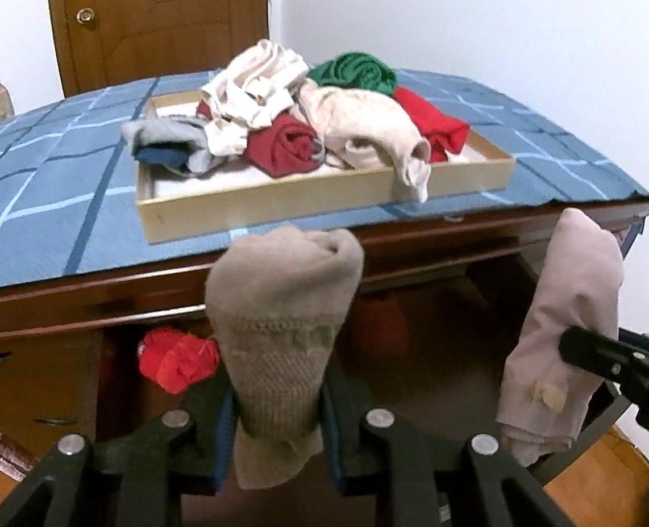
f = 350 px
Which of these is closer to the viewer: pixel (50, 39) or the shallow light wooden tray near (322, 199)?

shallow light wooden tray near (322, 199)

Is the blue checked cloth near (21, 207) farther from the camera than pixel (38, 47)? Return a boolean.

False

Let me check the distance from the shallow light wooden tray near (322, 199) to the blue checked cloth near (21, 207). [centimeters] Number only.

25.9

Could you estimate how far pixel (109, 54) is from the camera, in centimeters? Number only.

94.0

Depth to pixel (52, 66), please. [centimeters] Number only.

81.1

What's the range from the camera to pixel (100, 257), in centimeters? Number only.

17.8

